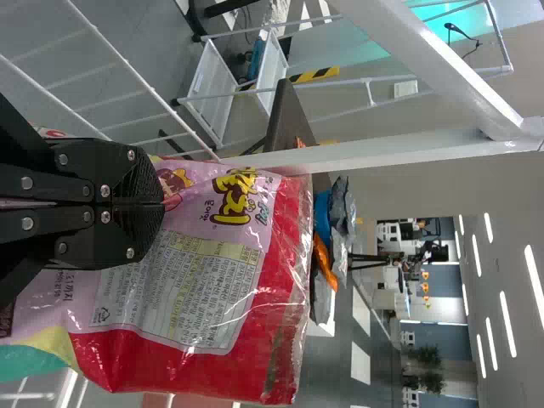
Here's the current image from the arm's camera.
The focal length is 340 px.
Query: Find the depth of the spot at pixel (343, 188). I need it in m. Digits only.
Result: 1.475
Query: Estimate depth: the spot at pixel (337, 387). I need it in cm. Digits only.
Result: 383.8
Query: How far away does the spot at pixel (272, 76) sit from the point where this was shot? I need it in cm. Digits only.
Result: 194.5
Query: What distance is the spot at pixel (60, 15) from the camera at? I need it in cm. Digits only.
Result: 135.4
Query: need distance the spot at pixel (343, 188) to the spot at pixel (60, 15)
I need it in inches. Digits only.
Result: 54.1
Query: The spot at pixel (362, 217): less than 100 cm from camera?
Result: No.
